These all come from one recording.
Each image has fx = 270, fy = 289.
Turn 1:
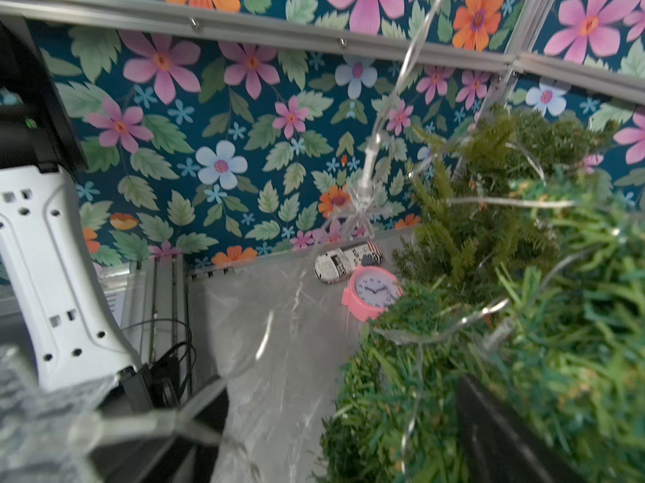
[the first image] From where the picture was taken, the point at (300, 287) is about fifty-six centimetres away.
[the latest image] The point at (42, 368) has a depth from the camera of twenty-two centimetres.
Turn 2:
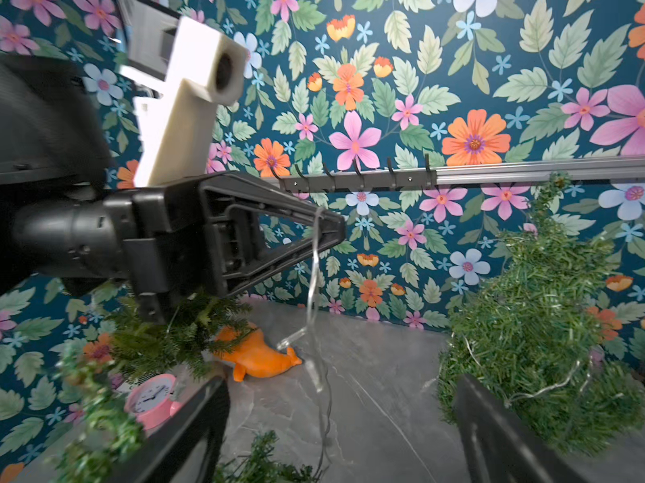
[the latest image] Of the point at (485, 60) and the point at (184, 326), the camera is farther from the point at (184, 326).
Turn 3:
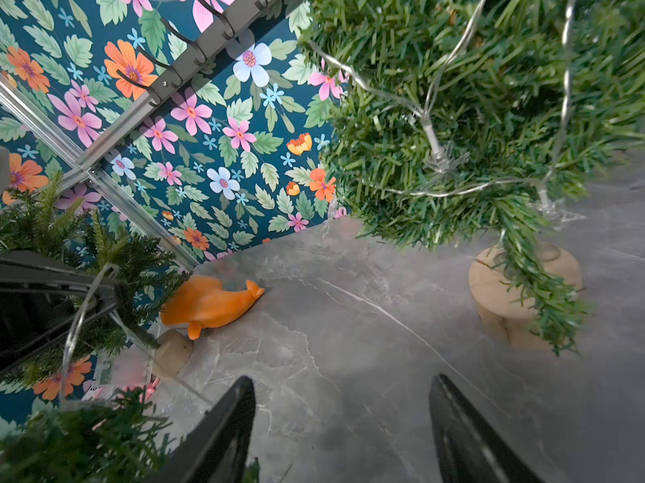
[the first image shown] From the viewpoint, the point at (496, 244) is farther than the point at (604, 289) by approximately nineteen centimetres.
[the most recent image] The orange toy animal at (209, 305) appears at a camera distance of fifty-five centimetres.
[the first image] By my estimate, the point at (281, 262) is sixty centimetres from the camera.
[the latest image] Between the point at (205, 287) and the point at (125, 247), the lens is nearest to the point at (125, 247).
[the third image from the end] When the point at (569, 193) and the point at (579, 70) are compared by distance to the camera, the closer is the point at (569, 193).
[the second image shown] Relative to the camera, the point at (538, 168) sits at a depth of forty-five centimetres.
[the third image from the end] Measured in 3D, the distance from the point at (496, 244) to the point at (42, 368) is forty-one centimetres.
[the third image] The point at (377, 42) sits thirteen centimetres from the camera.
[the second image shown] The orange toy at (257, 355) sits sixty-seven centimetres from the camera.
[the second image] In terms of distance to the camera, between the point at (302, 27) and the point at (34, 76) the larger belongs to the point at (302, 27).
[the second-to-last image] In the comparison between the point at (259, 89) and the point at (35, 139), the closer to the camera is the point at (35, 139).
